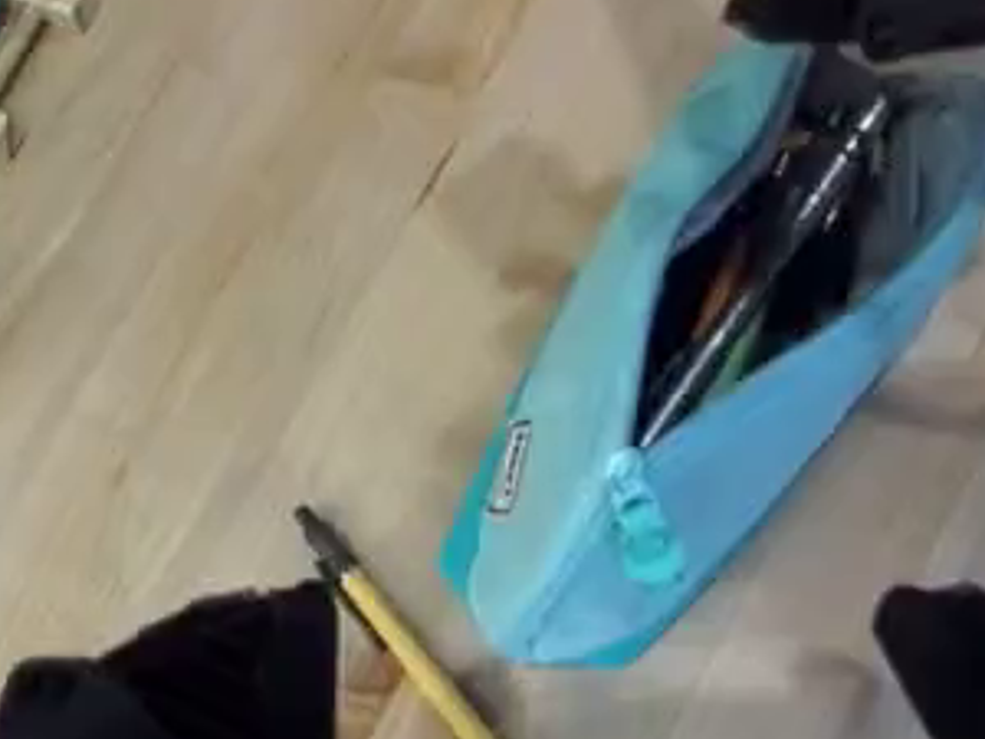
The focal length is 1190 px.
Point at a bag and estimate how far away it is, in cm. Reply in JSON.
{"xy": [599, 530], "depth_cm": 34.1}
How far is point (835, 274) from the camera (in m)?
0.398
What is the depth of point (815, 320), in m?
0.399
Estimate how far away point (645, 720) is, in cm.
41.5
